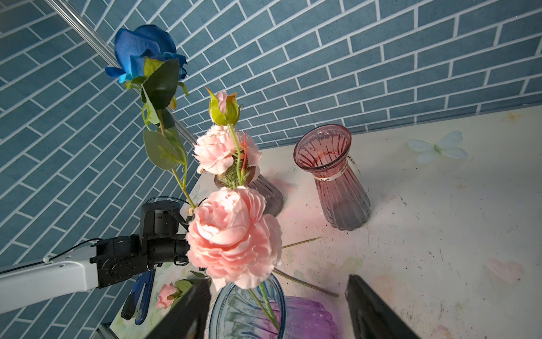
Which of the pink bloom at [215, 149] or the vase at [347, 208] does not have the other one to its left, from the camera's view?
The pink bloom.

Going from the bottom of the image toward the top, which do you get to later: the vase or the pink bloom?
The pink bloom.

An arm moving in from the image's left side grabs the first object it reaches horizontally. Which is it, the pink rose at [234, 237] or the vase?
The pink rose.

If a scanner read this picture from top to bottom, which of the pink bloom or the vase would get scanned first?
The pink bloom.

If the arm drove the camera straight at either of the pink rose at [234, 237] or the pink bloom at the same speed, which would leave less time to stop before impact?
The pink rose.

